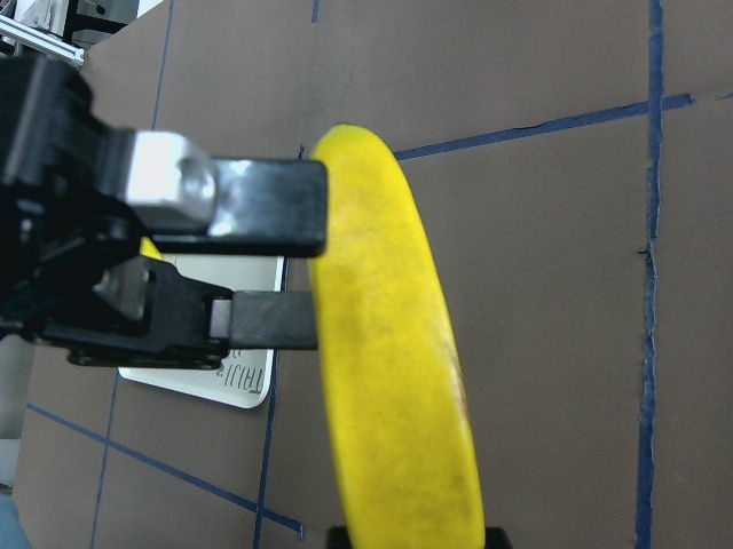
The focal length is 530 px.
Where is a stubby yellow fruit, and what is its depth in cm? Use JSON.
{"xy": [393, 383], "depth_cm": 13.0}
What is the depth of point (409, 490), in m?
0.125
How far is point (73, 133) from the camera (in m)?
0.121
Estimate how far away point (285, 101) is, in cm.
69.8
